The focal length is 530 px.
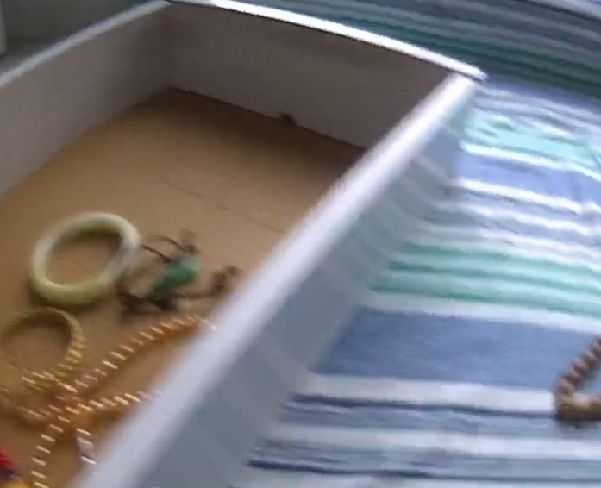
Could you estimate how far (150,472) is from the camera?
0.500ft

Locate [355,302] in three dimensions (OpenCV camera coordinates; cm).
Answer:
(3.3, 3.5, 31.6)

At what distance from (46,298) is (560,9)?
0.618 metres

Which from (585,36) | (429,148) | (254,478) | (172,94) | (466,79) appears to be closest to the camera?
(254,478)

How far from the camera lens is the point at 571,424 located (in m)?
0.264

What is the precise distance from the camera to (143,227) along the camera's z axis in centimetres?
36.6

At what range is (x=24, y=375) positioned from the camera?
0.275m

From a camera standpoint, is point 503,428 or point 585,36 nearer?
point 503,428

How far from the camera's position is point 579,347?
0.306 metres

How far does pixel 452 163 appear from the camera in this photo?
39.2 centimetres

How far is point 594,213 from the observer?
41.2 cm

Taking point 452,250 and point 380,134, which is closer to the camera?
point 452,250

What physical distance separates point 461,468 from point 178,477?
14.9 cm

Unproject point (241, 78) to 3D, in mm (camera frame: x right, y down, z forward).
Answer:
(-56, -153, 474)

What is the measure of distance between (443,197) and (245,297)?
25.3 cm

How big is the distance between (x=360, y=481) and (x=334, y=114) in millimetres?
307

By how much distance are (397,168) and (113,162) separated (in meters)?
0.261

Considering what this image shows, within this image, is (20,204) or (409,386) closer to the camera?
(409,386)

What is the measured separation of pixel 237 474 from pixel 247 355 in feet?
0.283

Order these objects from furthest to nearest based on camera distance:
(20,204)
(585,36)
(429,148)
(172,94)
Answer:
(585,36) > (172,94) > (20,204) > (429,148)

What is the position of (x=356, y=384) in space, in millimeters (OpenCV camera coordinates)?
(30, 76, 280)

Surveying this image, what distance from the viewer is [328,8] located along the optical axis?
0.594 meters

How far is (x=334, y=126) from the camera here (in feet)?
1.485
